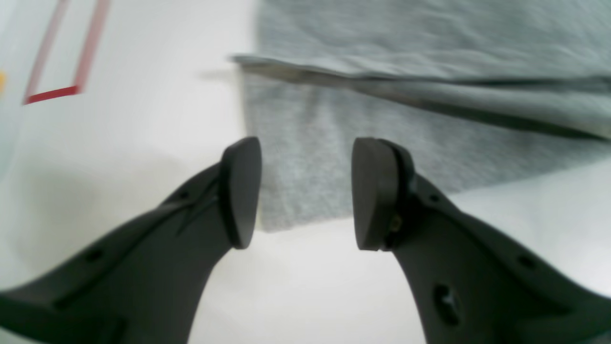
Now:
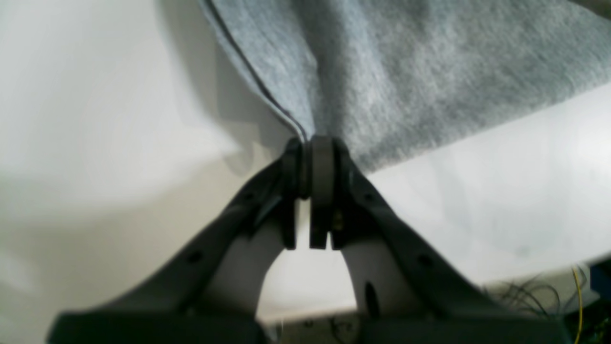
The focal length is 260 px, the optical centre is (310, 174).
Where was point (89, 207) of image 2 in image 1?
out of view
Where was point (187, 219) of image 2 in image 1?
out of view
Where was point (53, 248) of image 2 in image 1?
out of view
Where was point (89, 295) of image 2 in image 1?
out of view
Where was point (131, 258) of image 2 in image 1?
out of view
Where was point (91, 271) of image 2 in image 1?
out of view
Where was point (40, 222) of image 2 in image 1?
out of view
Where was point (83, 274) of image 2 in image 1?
out of view
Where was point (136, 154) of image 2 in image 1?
out of view
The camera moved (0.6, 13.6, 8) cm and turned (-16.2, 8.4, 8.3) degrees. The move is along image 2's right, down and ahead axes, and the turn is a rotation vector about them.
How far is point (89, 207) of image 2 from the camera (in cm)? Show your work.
Same point in image 1: out of view, so can't triangulate
Estimated depth: about 14.3 cm
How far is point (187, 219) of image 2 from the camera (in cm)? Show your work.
Same point in image 1: out of view, so can't triangulate
Estimated depth: about 13.9 cm
